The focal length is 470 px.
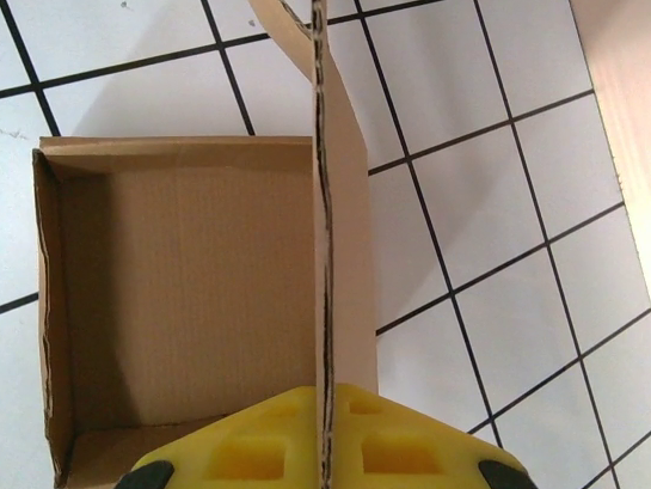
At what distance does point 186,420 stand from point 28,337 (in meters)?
0.10

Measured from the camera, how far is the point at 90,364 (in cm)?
25.2

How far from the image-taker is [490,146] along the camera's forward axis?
35.3 centimetres

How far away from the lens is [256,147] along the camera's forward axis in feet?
0.85

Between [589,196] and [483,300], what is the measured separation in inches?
5.49

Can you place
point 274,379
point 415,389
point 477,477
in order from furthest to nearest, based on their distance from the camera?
point 415,389 → point 274,379 → point 477,477

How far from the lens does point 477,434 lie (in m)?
0.34

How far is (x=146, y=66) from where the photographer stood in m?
0.26

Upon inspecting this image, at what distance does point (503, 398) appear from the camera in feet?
1.17

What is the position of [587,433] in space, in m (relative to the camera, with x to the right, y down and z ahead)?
(0.214, 0.154, 0.391)

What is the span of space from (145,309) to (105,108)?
112 mm

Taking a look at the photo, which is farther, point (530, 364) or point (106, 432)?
point (530, 364)

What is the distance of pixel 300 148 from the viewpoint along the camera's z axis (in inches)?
10.40

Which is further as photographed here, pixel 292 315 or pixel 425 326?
pixel 425 326

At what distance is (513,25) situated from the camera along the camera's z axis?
36.3cm

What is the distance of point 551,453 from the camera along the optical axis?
37.5cm

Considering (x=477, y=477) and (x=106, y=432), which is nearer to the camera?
(x=477, y=477)

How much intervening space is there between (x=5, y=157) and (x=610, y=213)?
440 millimetres

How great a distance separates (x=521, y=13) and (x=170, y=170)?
0.968 feet

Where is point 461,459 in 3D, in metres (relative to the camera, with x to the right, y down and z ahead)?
(0.018, 0.029, 0.063)

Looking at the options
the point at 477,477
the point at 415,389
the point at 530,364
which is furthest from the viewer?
the point at 530,364

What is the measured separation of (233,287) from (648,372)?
1.236ft

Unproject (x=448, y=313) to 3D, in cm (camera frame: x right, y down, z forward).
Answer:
(8.7, 4.9, 33.6)
